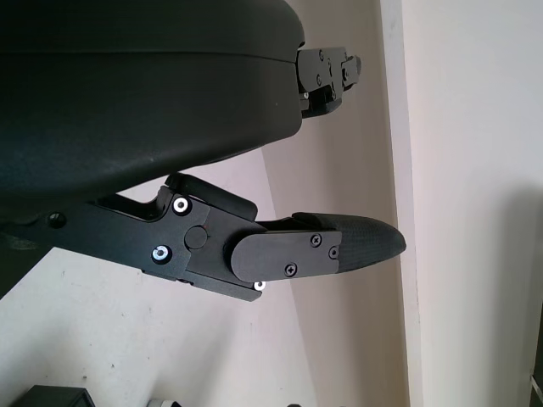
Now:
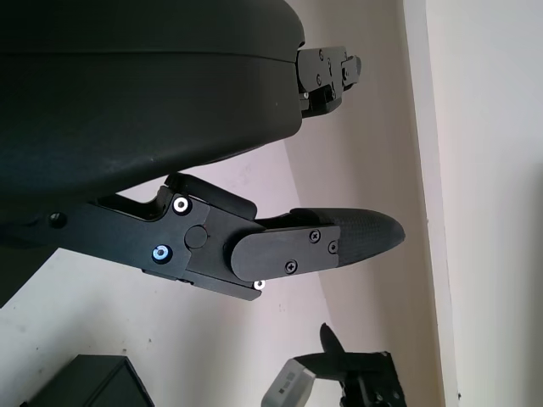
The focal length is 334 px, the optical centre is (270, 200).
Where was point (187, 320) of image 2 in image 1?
[153, 343]
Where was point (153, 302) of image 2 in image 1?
[118, 326]
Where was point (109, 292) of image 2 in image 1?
[72, 317]
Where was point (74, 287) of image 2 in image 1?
[34, 313]
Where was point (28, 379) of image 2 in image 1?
out of view
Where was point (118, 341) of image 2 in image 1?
[78, 368]
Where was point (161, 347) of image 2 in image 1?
[124, 372]
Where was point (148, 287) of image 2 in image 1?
[115, 310]
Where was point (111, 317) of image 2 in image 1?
[73, 343]
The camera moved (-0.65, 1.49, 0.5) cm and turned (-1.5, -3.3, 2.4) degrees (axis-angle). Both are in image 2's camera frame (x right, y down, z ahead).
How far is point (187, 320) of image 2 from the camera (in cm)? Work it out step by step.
Same point in image 1: (153, 343)
Lens distortion: small
Corrected for the turn = (153, 343) rotated by (1.5, 3.3, -2.4) degrees = (181, 335)
Parallax in y = 335 − 320 = 15 px
Pixels from centre = 335 − 200 = 135 px
Depth = (focal length × move down − pixels from centre × move ahead) / parallax = (334 × 1.49 − 135 × 0.5) / 15 = (497.66 − 67.5) / 15 = 430.16 / 15 = 28.7 cm
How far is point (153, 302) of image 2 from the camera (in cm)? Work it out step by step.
Same point in image 1: (118, 326)
Lens distortion: small
Corrected for the turn = (118, 326) rotated by (1.5, 3.3, -2.4) degrees = (147, 319)
Parallax in y = 319 − 302 = 17 px
Pixels from centre = 319 − 200 = 119 px
Depth = (focal length × move down − pixels from centre × move ahead) / parallax = (334 × 1.49 − 119 × 0.5) / 17 = (497.66 − 59.5) / 17 = 438.16 / 17 = 25.8 cm
